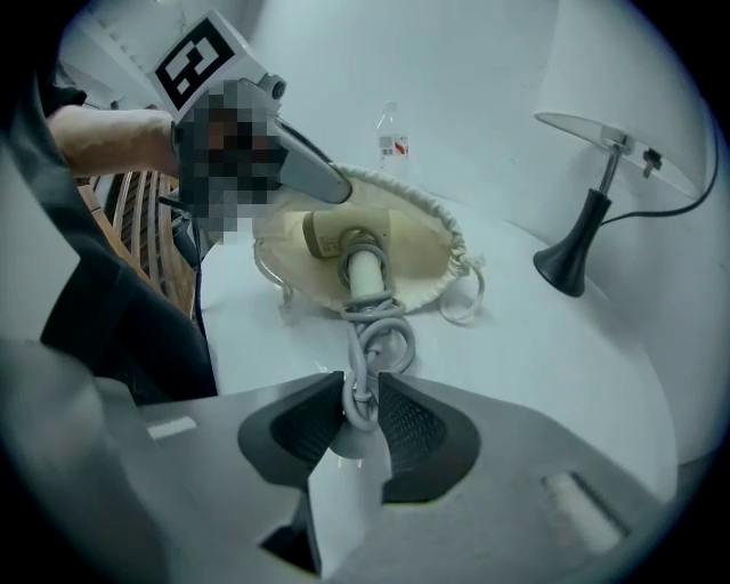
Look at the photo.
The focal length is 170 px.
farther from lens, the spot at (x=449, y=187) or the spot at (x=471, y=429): The spot at (x=449, y=187)
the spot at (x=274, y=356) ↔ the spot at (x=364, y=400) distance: 111 millimetres
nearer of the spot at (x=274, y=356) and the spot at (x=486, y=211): The spot at (x=274, y=356)
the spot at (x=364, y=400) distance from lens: 102 millimetres
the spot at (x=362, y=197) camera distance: 141 millimetres
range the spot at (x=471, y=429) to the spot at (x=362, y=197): 167 millimetres
